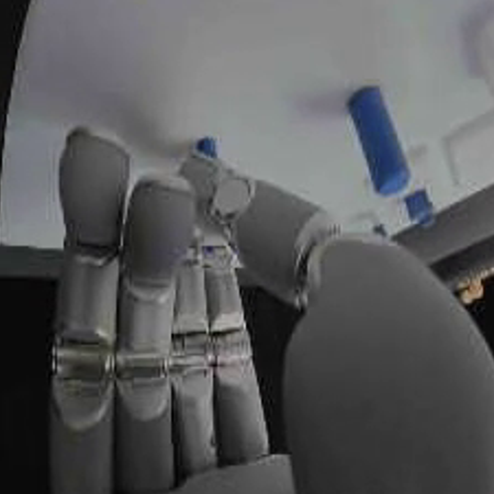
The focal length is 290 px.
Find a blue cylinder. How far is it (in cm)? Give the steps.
Location: (378, 137)
Endpoints: (361, 88), (396, 192)
Size in the image = √((396 − 361)² + (192 − 88)²) = 110 px
Real size ≈ 4.1 cm
Depth = focal length × real size ÷ size in the image = 290 × 4.1 ÷ 110 = 10.8 cm
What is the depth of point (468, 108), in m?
0.153
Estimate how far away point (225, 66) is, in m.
0.095
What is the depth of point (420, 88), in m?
0.129
